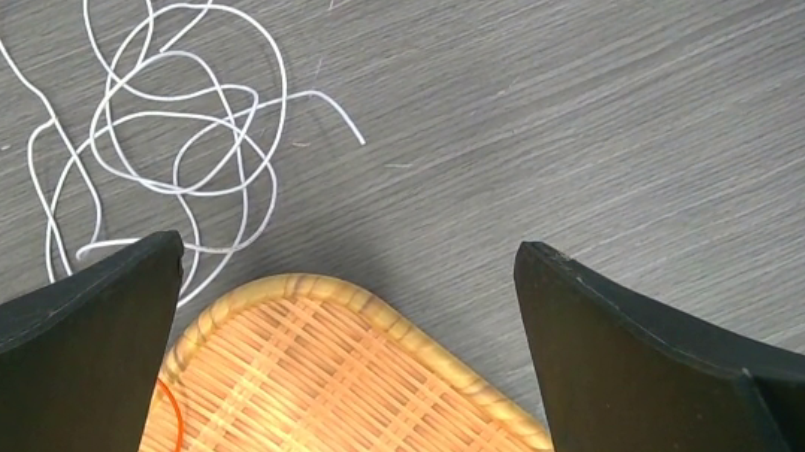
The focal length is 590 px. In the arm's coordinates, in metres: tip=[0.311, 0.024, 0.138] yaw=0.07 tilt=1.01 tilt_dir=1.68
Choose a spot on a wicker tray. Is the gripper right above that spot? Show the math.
Wicker tray: pixel (335, 428)
Where the gripper would land: (362, 260)
Error right in the image ≈ -0.010 m
Error up in the image ≈ -0.073 m
Image right, in the arm's axes = (cos(yaw), sin(yaw)) = (cos(0.07), sin(0.07)) = (0.998, 0.070)
Image up, in the arm's axes = (-sin(yaw), cos(yaw)) = (-0.070, 0.998)
Move = error right · image right + error up · image up = -0.010 · (0.998, 0.070) + (-0.073) · (-0.070, 0.998) = (-0.005, -0.074) m
New position = tip + move = (0.311, 0.024) + (-0.005, -0.074) = (0.306, -0.050) m
Distance to move = √((-0.005)² + (-0.074)²) = 0.074 m
Lined up (within 0.02 m)? 0.074 ≥ 0.02, so no
